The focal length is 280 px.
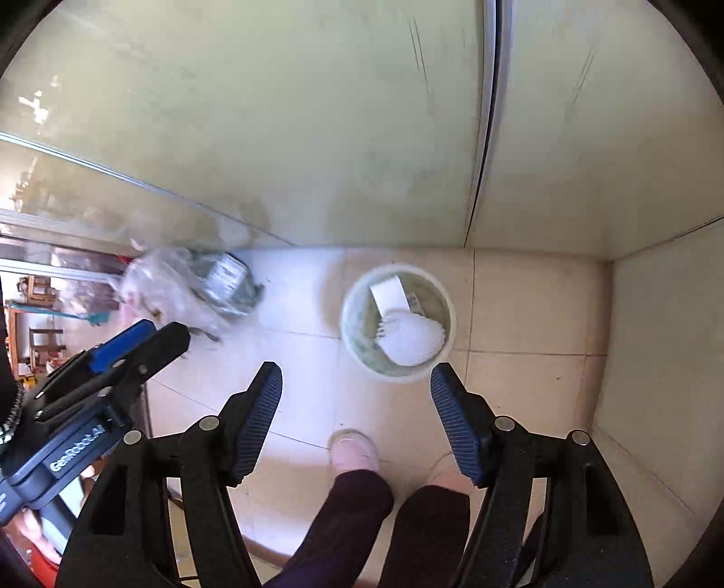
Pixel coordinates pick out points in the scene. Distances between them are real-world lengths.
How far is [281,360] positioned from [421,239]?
44.1 centimetres

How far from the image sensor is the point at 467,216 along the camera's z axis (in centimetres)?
24.9

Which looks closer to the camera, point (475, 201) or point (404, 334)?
point (475, 201)

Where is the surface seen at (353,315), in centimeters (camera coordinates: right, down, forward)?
(-0.1, 2.5, 44.5)

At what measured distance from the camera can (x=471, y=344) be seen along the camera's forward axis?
485mm

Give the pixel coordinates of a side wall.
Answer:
[656,339]

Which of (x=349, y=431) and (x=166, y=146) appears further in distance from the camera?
(x=349, y=431)

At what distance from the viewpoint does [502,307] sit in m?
0.47

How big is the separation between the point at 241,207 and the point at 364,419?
1.614 feet

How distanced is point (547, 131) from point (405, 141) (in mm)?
82

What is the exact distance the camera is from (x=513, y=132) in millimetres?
108

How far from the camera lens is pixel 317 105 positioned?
0.11 metres

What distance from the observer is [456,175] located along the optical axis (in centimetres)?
17.3

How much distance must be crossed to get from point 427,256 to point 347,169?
0.36 metres

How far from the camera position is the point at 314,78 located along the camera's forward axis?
3.56 inches

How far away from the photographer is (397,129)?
0.13m

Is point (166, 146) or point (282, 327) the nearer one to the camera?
point (166, 146)

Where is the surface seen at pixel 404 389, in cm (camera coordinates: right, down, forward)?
(10.3, 18.4, 54.5)
